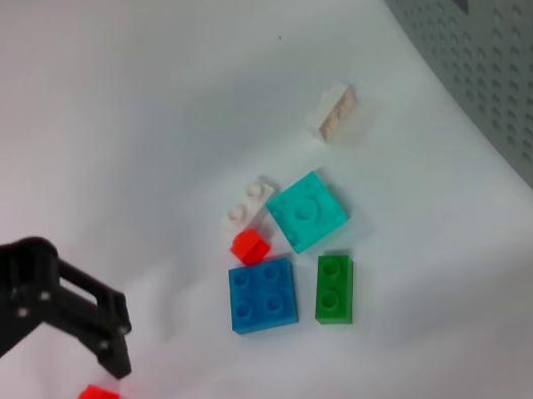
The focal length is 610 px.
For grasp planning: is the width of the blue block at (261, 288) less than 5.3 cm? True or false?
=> True
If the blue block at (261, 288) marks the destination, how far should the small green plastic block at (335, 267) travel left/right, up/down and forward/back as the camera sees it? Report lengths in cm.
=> 3.6 left, 1.1 down and 0.6 forward
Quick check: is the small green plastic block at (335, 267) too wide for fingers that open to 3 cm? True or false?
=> False
